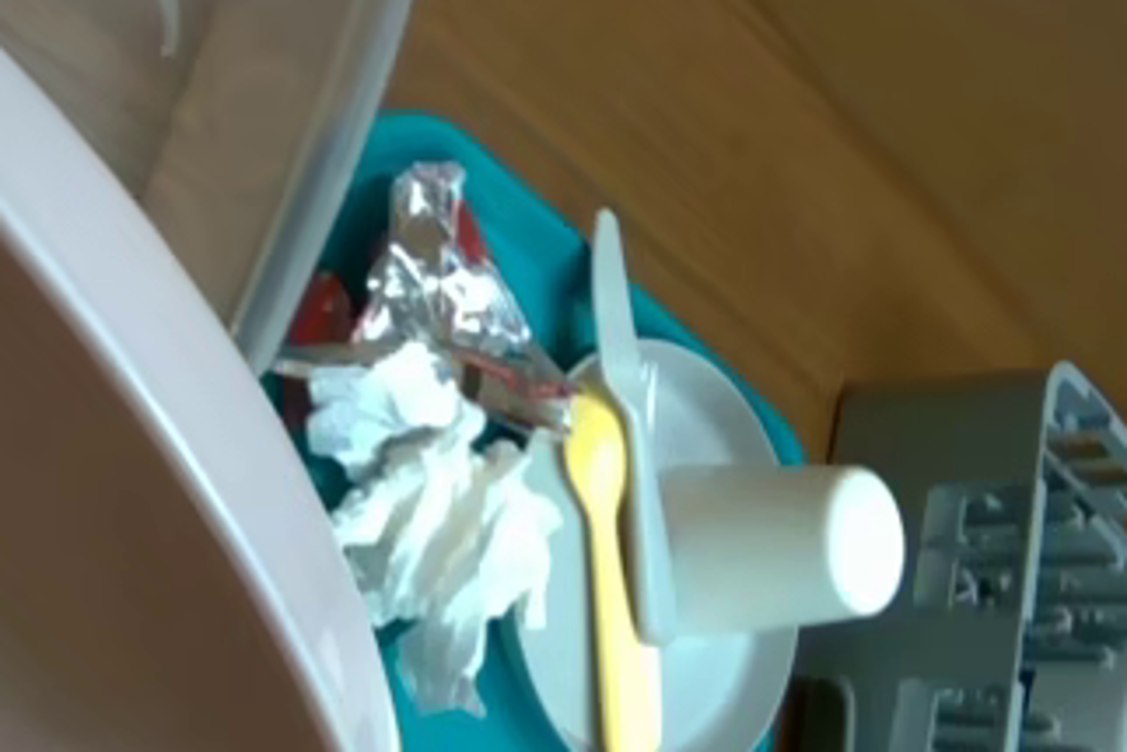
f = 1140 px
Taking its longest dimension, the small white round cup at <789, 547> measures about 9.0cm.
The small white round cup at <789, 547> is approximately 6.2cm in width.
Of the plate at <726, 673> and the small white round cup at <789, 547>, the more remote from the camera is the plate.
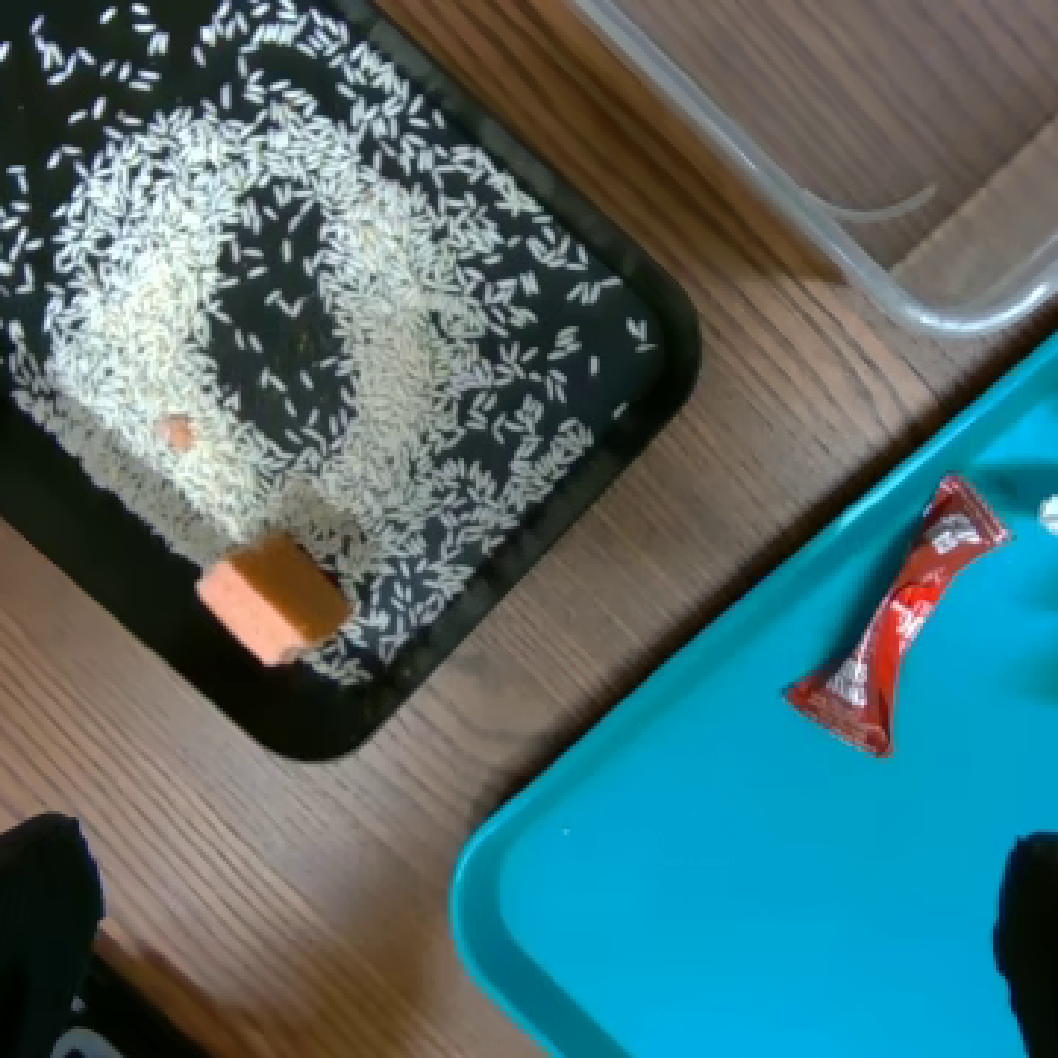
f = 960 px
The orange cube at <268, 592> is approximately 3.7cm in width.
